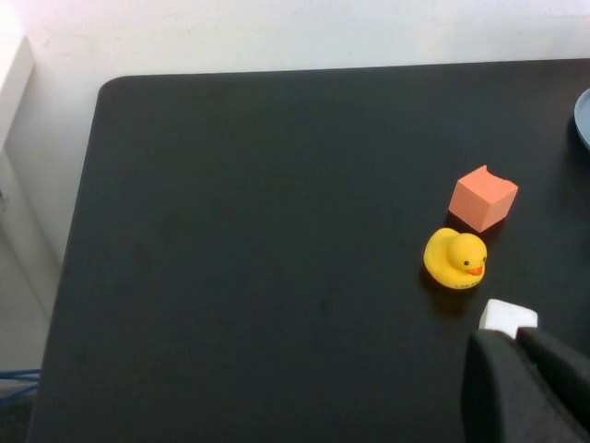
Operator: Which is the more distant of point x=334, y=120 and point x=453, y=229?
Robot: Point x=334, y=120
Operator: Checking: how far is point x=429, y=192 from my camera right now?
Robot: Around 56.3 cm
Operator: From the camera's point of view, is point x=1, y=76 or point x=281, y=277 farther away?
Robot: Point x=1, y=76
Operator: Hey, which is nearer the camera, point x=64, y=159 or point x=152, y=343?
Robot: Point x=152, y=343
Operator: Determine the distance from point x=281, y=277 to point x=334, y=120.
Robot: Around 24.5 cm
